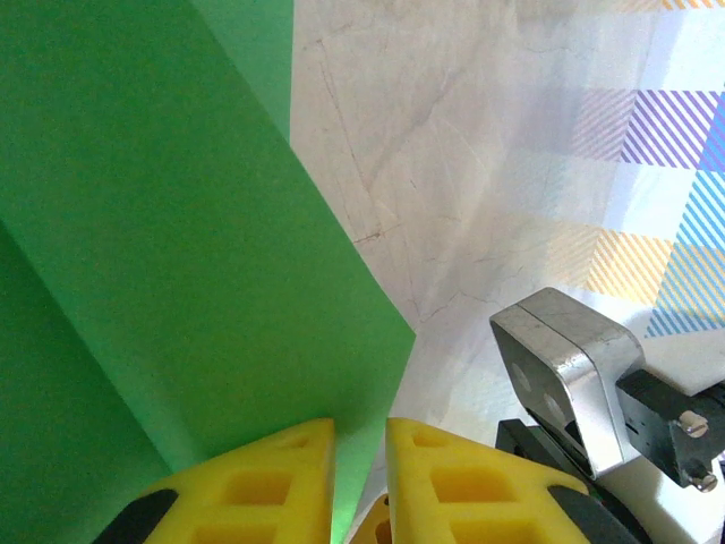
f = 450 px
- gripper tip distance to the green sheet at (167, 215): 0.06 metres
